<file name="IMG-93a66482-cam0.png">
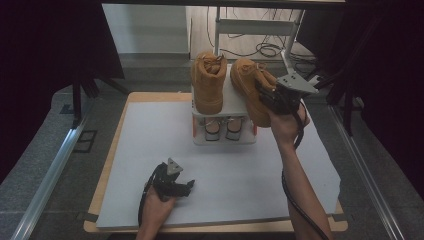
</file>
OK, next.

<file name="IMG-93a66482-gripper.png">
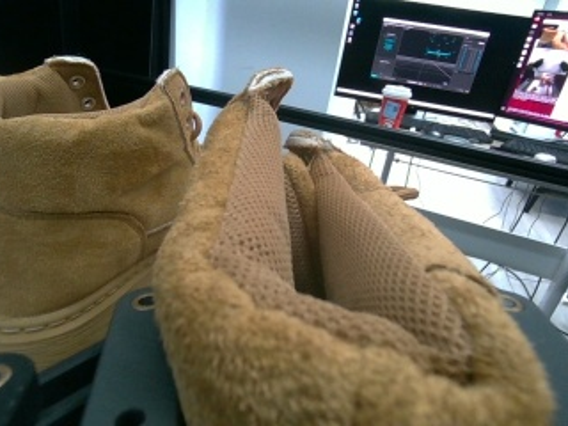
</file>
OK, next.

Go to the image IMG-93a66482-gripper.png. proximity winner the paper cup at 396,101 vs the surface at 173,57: The paper cup at 396,101.
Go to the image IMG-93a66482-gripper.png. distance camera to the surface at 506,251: 5 feet.
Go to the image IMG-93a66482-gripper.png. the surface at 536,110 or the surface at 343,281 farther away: The surface at 536,110.
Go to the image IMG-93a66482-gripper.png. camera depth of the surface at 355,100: 5 feet.
